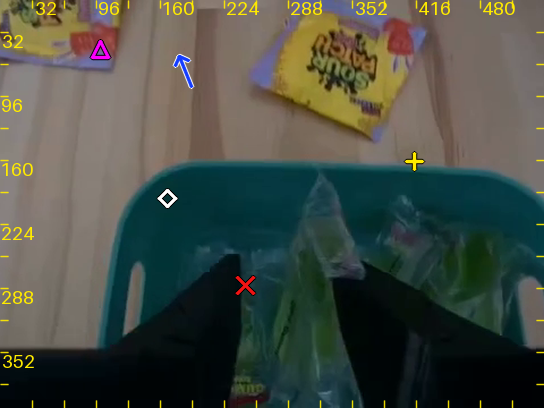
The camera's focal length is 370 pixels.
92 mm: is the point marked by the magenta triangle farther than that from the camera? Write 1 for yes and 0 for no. 1
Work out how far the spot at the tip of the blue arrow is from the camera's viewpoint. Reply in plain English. That's 217 mm.
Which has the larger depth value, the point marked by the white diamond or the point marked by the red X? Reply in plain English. The point marked by the red X, it's more distant.
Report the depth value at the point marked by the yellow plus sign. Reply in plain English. The point marked by the yellow plus sign sits about 201 mm away.
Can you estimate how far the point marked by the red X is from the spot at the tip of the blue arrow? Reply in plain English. Approximately 142 mm.
